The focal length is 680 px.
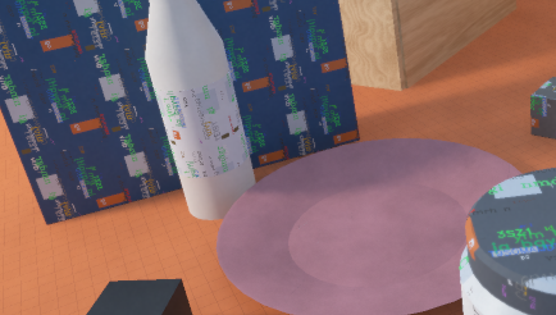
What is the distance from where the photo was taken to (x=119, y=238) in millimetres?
571

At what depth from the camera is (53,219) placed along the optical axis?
24.18 inches

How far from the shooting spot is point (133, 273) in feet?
1.711

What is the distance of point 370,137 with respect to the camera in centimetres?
64.7

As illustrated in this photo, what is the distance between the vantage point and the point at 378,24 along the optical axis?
715 millimetres

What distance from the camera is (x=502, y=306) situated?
0.711 feet

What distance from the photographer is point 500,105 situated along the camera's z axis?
65.5 centimetres

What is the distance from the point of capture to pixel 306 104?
0.619 metres

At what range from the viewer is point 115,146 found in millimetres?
599
